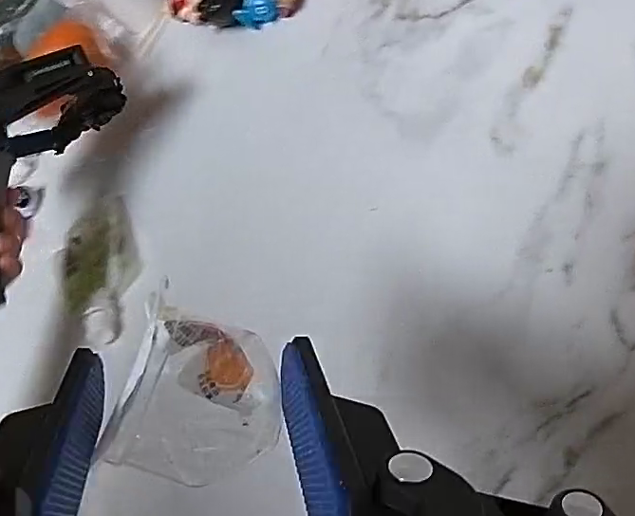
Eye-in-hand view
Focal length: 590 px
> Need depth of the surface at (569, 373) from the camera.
Around 8.1 inches.
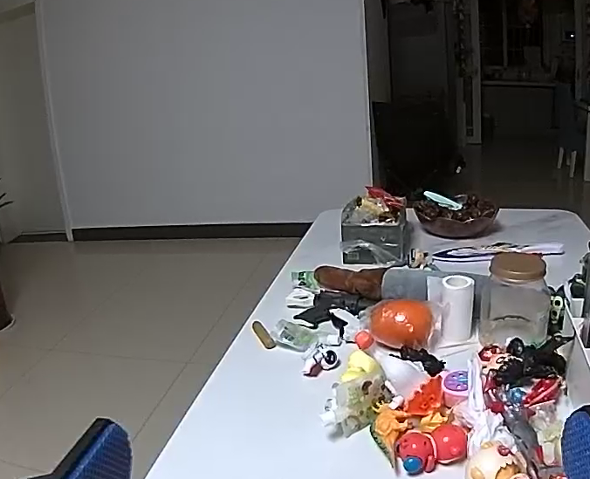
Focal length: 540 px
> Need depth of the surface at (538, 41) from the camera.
Around 227.9 inches.
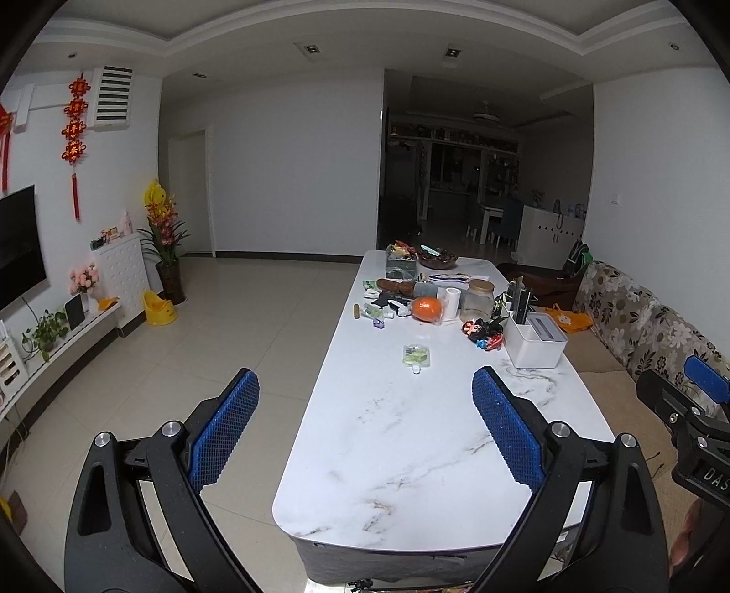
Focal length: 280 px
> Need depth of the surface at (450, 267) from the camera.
Around 57.6 inches.
